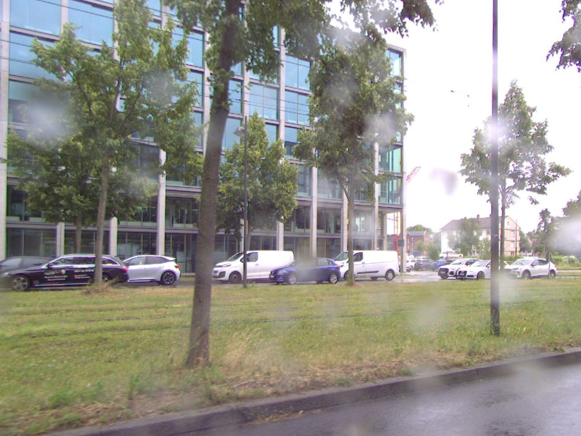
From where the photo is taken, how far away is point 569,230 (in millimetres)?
49424

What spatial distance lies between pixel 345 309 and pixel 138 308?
15.2 feet

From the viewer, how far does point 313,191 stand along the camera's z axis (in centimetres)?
4599

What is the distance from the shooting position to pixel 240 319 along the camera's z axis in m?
8.41

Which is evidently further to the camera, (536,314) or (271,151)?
(271,151)

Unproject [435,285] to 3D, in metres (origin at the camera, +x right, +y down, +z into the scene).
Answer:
(5.95, 2.67, 18.18)

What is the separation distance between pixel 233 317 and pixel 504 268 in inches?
979

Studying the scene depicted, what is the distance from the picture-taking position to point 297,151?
21.9m

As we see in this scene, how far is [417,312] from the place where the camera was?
387 inches

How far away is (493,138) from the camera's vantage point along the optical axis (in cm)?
741

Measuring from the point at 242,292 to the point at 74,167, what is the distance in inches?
609

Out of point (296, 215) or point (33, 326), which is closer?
point (33, 326)

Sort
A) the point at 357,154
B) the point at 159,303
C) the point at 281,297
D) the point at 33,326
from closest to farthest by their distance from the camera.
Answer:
the point at 33,326 < the point at 159,303 < the point at 281,297 < the point at 357,154

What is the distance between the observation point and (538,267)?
28.7 metres

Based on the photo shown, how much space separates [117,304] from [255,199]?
19276 millimetres

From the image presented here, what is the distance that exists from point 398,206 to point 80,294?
138 ft

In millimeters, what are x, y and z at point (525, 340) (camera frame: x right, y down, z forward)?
(3429, 1715, 6387)

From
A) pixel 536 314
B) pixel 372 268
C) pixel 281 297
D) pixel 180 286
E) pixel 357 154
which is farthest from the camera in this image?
pixel 372 268

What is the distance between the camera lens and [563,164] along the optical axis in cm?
2428

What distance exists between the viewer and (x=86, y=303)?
10.8 meters

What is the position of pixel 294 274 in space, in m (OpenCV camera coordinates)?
(0.22, 2.88, 23.95)

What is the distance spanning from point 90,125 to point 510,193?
20461mm

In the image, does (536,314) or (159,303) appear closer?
(536,314)
